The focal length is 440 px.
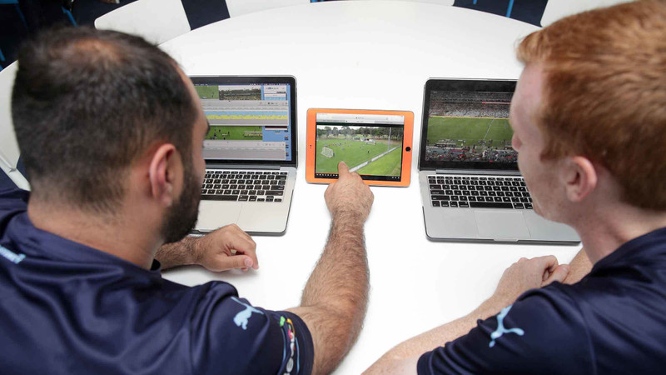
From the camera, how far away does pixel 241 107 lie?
4.31 ft

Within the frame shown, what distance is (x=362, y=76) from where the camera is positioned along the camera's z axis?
6.08 ft

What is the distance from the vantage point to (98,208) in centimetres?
69

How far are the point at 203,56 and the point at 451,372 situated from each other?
1.68 meters

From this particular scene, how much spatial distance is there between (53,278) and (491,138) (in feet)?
3.72

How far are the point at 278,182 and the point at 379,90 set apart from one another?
0.66 meters

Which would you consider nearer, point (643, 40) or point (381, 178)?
point (643, 40)

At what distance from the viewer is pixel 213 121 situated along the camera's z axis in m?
1.34

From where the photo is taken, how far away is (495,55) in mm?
1919

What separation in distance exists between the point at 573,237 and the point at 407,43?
1.20 m

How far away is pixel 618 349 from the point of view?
2.01 ft

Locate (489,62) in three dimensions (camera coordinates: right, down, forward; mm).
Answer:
(664, -530, 1879)

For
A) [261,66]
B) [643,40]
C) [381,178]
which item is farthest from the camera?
[261,66]

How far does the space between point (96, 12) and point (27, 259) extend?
3.51 meters

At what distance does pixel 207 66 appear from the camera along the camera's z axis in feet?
6.18

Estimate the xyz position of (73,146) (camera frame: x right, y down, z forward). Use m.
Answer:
(-0.38, -0.06, 0.65)

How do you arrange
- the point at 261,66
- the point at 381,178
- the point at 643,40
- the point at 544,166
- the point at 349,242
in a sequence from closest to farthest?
the point at 643,40 < the point at 544,166 < the point at 349,242 < the point at 381,178 < the point at 261,66

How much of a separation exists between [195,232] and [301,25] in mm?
1325

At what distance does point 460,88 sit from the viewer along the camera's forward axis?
1257 mm

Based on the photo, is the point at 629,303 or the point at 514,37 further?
the point at 514,37

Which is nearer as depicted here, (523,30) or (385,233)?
(385,233)

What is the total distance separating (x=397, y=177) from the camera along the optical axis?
1374 millimetres

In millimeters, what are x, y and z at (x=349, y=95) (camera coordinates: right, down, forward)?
(64, -361, 1746)
